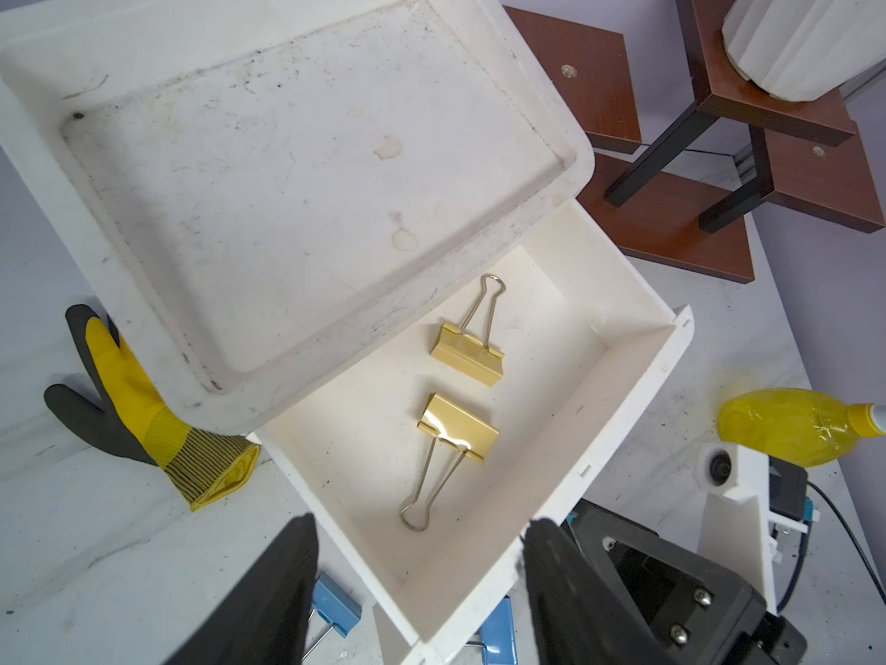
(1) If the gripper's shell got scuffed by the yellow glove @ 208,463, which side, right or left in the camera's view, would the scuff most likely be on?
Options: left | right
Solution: left
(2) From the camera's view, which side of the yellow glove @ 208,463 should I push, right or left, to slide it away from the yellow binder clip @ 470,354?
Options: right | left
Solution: right
